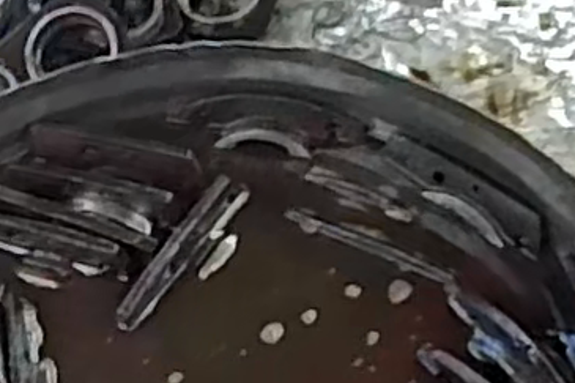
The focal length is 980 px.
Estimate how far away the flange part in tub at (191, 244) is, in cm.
73.0
